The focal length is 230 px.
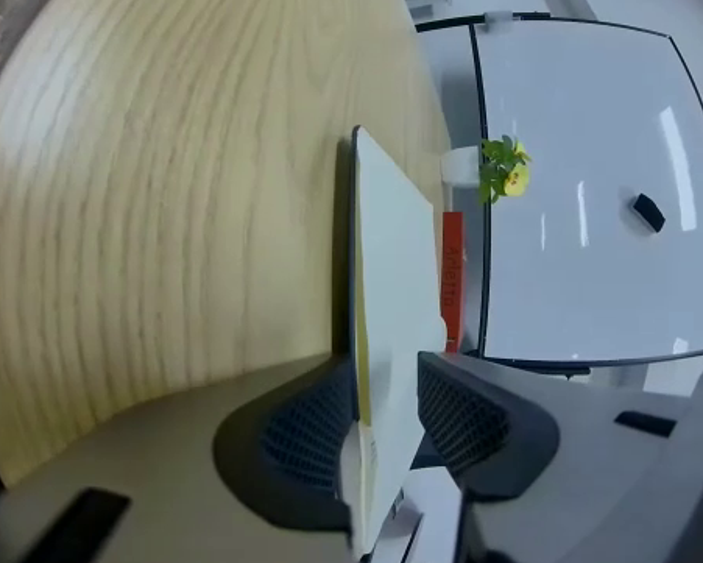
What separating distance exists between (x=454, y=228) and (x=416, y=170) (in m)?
0.202

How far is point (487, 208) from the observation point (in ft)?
1.835

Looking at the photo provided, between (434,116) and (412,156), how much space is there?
0.186m

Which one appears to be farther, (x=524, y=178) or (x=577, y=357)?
(x=577, y=357)

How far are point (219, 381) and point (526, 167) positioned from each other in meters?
0.446

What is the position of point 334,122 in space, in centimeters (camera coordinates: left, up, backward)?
(1.2, 8.6, -11.1)

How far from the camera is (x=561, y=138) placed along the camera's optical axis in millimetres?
425

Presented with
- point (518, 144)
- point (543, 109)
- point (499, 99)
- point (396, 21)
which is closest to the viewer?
point (396, 21)

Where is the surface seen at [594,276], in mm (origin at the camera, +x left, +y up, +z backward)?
(-636, -18, -434)

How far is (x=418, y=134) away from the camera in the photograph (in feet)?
0.759

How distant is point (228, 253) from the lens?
6.7 cm

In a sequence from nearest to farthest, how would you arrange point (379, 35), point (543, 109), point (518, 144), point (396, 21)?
point (379, 35)
point (396, 21)
point (518, 144)
point (543, 109)

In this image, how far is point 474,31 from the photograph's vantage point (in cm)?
48.1

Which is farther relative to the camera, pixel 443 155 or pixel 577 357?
pixel 577 357

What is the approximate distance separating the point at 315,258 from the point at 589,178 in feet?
2.528

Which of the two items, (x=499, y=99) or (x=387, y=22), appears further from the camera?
(x=499, y=99)

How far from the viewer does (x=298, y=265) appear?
0.093 metres

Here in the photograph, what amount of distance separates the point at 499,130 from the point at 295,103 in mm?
727

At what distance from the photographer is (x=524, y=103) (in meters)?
0.459

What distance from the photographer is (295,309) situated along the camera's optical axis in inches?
3.68

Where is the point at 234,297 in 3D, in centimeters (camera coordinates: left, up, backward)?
(3.5, -0.5, -7.0)

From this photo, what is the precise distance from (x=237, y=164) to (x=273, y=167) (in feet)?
0.048

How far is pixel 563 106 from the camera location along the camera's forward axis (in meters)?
0.401
